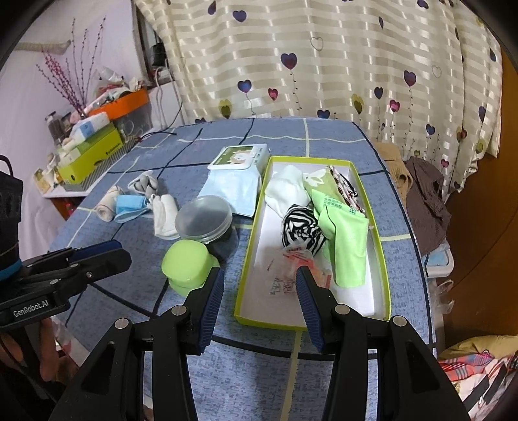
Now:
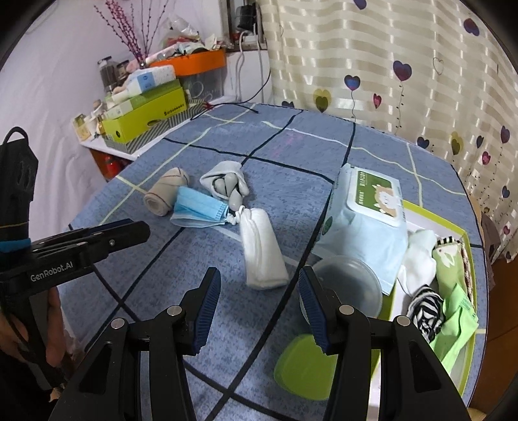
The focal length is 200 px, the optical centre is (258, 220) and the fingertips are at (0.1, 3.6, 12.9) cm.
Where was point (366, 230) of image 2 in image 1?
[220, 178]
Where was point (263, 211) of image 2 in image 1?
[169, 195]
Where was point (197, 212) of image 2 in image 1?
[128, 208]
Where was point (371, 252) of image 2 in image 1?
[229, 192]
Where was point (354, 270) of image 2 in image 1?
[201, 201]
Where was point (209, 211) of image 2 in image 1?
[135, 204]
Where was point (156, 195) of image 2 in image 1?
[103, 205]
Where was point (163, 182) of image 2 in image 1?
[107, 196]
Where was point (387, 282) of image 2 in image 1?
[247, 208]
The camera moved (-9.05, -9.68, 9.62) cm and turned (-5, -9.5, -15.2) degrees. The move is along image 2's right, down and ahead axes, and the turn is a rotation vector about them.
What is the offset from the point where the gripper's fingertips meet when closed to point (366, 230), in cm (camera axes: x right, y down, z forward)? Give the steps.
Same point in image 1: (220, 178)
Lens distortion: too large to triangulate
Estimated depth ≈ 16.8 cm
Right of the camera ≈ 10.2 cm
Down from the camera ≈ 1.0 cm
From the fingertips = (right, down, depth) − fingertips = (10.2, 1.0, 16.8) − (0.1, 3.6, 12.9) = (10.1, -2.6, 3.9) cm
Is that point where the fingertips would close? no
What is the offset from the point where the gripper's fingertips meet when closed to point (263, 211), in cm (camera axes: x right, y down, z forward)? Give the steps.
Same point in image 1: (169, 195)
Lens distortion: too large to triangulate
Estimated depth ≈ 24.8 cm
Right of the camera = (x − centre x) × depth ÷ focal length = (263 − 258) × 24.8 ÷ 200 = 0.6 cm
Down from the camera = (y − centre y) × depth ÷ focal length = (211 − 220) × 24.8 ÷ 200 = -1.1 cm
From the fingertips = (right, down, depth) − fingertips = (0.6, -1.1, 24.8) − (0.1, 3.6, 12.9) = (0.5, -4.7, 11.9) cm
Is that point where the fingertips would close? no
